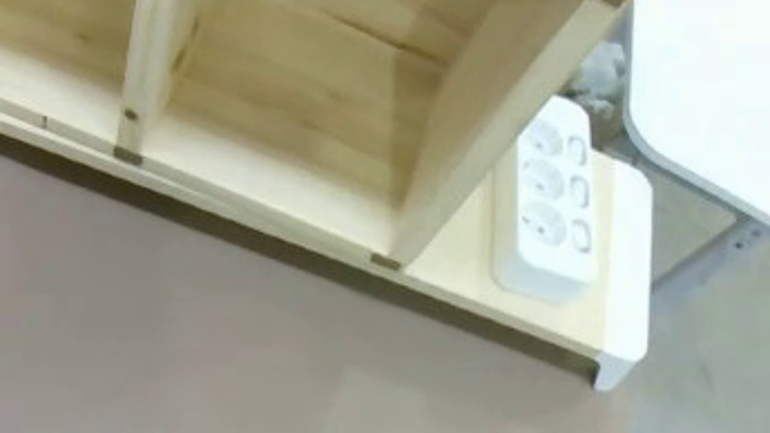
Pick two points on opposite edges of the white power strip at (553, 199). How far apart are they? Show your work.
True size ~ 7.7 cm
Opposite edges: (496, 199), (592, 199)
Apparent size = 592 - 496 = 96 px
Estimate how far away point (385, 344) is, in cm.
59.6
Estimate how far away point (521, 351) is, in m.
0.641
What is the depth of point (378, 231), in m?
0.551
